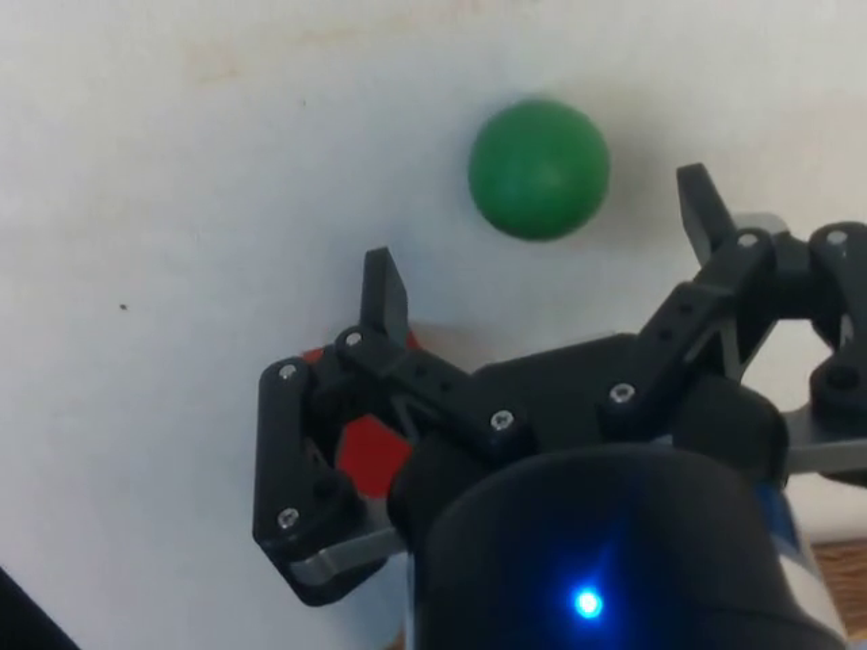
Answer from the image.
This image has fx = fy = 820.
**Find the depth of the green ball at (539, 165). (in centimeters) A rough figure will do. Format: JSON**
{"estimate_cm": 24}

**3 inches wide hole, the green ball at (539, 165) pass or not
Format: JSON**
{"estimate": true}

